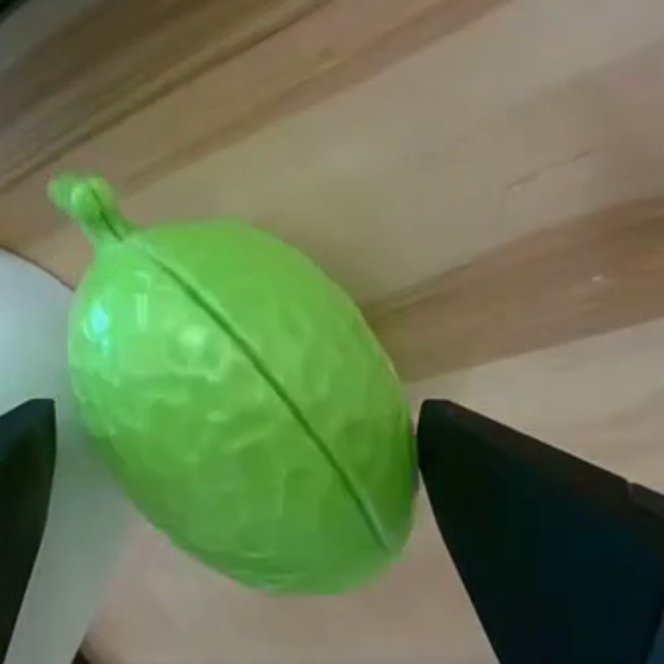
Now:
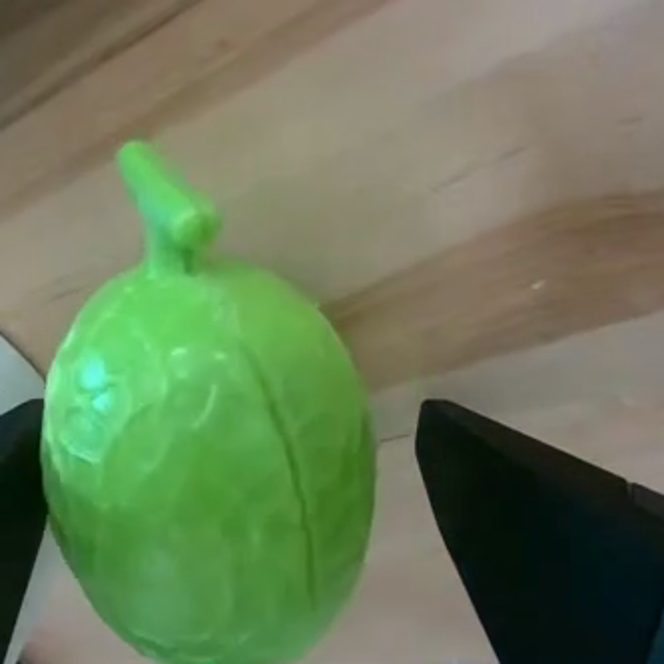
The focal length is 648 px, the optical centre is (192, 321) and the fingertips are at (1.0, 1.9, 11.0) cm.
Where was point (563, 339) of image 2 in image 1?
[617, 330]
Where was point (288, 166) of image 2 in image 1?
[369, 165]
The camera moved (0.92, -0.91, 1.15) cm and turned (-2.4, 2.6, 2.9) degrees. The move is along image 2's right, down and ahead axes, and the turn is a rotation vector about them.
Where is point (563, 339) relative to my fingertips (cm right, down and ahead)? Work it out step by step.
Same point in image 1: (617, 330)
Lens distortion: small
Corrected for the turn = (617, 330) rotated by (2.4, -2.6, -2.9) degrees = (576, 283)
Disparity in y = 283 - 339 = -56 px
Pixels from centre = 283 - 321 = -38 px
Depth = (focal length * move down - pixels from centre * move ahead) / disparity = (648 * (-0.91) - (-38) * 1.15) / (-56) = (-589.68 - (-43.7)) / (-56) = -545.98 / (-56) = 9.7 cm
Right of the camera = (x - centre x) * depth / focal length = (563 - 192) * 9.7 / 648 = 5.6 cm
Down from the camera = (y - centre y) * depth / focal length = (339 - 321) * 9.7 / 648 = 0.3 cm
Offset = (right, down, depth) - fingertips = (5.6, 0.3, 9.7) - (1.0, 1.9, 11.0) = (4.6, -1.6, -1.3) cm
Between the fingers? no
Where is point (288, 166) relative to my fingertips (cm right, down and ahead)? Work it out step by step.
Same point in image 1: (369, 165)
Lens distortion: small
Corrected for the turn = (369, 165) rotated by (2.4, -2.6, -2.9) degrees = (331, 130)
Disparity in x = 331 - 288 = 43 px
Pixels from centre = 331 - 192 = 139 px
Depth = (focal length * move right - pixels from centre * move ahead) / disparity = (648 * 0.92 - 139 * 1.15) / 43 = (596.16 - 159.85) / 43 = 436.31 / 43 = 10.1 cm
Right of the camera = (x - centre x) * depth / focal length = (288 - 192) * 10.1 / 648 = 1.5 cm
Down from the camera = (y - centre y) * depth / focal length = (166 - 321) * 10.1 / 648 = -2.4 cm
Offset = (right, down, depth) - fingertips = (1.5, -2.4, 10.1) - (1.0, 1.9, 11.0) = (0.5, -4.3, -0.9) cm
Between the fingers? no
